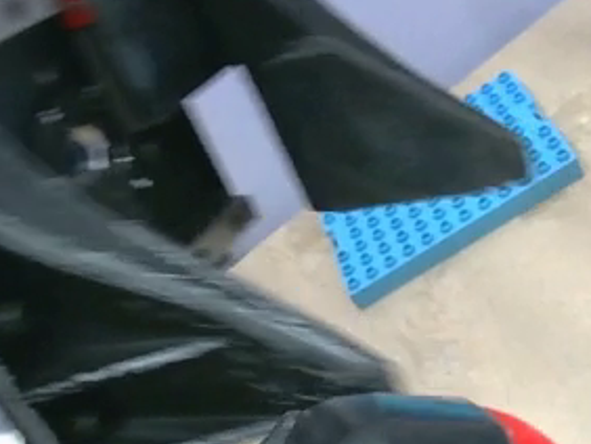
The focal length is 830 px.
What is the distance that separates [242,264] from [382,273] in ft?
0.55

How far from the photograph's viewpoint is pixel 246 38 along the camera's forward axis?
0.24m

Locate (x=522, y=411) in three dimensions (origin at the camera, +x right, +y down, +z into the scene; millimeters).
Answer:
(139, 116, 486)

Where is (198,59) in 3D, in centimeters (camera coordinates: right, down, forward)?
(-2.6, -4.4, 24.2)

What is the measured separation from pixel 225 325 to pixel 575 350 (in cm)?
38.8

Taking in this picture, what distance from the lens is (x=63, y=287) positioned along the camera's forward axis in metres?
0.17

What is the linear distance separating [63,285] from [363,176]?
10.5cm

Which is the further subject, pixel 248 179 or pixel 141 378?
pixel 248 179

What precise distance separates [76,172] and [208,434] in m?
0.08

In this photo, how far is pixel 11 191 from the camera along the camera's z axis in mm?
159

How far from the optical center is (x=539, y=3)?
757 millimetres

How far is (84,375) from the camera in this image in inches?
6.90

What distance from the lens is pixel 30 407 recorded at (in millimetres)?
176

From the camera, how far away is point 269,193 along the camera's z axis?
2.461ft

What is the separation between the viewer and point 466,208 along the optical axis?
59.4cm

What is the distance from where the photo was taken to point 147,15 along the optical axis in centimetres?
22.9

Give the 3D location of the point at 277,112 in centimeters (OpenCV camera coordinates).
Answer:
(-0.5, -3.1, 24.9)

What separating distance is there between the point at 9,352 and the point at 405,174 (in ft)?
0.39

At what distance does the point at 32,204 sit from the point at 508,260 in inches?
17.88
